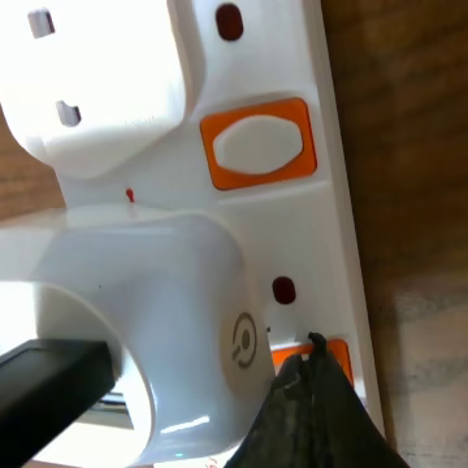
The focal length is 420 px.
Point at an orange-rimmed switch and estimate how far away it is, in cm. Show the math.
Pixel: (258, 141)
Edge pixels: (206, 154), (311, 134)
Apparent span = √((311 - 206)² + (154 - 134)²) = 107 px
True span ≈ 2.2 cm
Distance = focal length × true span / apparent span = 420 × 2.2 / 107 = 8.6 cm
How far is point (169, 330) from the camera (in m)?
0.065
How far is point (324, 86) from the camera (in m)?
0.089
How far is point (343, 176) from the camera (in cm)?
10.0
